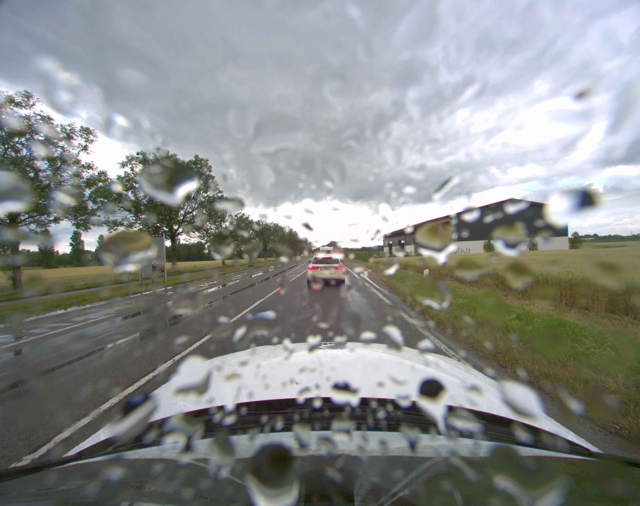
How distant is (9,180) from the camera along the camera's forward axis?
11.0 meters

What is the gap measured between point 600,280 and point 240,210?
43.0 m

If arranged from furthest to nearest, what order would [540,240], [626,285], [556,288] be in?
[540,240]
[556,288]
[626,285]

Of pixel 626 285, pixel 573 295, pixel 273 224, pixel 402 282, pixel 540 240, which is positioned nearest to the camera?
pixel 626 285

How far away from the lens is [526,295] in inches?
337

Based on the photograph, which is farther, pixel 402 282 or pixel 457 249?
pixel 457 249

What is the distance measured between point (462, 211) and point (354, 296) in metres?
44.7

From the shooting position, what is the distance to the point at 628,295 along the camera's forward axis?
579cm

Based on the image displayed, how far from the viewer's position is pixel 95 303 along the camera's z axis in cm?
1063

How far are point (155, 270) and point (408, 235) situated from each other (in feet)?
217

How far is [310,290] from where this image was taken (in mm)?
10419

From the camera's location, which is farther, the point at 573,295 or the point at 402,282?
the point at 402,282

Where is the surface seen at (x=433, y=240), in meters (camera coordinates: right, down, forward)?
(24.62, -2.43, 53.84)

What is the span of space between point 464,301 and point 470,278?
22.8ft

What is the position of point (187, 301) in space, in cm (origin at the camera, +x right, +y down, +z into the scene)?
(-485, 175, 847)

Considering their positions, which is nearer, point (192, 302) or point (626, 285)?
point (626, 285)

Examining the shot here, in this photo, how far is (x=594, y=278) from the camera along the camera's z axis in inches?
258

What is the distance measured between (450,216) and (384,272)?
1457 inches

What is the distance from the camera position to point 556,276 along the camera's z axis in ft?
24.7

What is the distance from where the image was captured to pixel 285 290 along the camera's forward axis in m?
9.77

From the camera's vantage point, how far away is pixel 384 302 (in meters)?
7.34

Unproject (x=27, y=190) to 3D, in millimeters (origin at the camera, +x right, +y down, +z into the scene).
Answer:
(-16506, -3325, 13324)

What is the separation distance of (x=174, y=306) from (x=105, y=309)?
2561 millimetres
